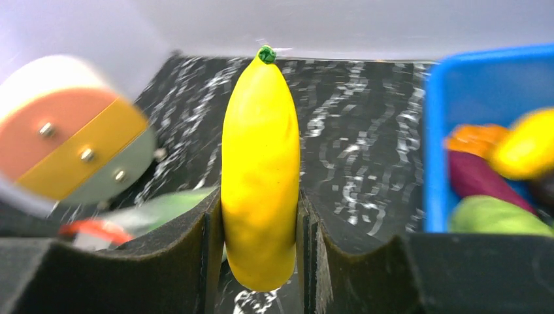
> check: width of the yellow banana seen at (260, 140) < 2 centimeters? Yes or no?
no
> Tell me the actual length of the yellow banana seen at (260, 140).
about 11.2 centimeters
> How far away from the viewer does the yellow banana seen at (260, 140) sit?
about 10.5 centimeters
